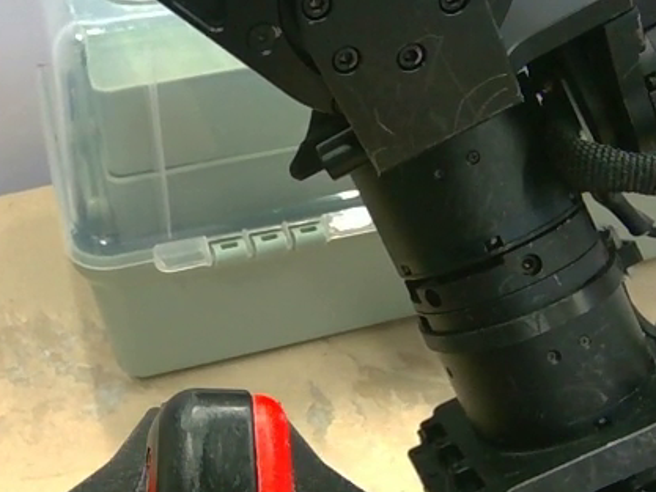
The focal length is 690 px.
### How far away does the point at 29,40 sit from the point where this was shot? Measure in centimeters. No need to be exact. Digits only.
50

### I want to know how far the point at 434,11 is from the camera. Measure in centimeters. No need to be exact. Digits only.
15

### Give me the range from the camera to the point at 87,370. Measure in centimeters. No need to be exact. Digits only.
39

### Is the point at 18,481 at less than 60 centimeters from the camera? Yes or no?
yes

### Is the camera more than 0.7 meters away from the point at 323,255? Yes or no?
no

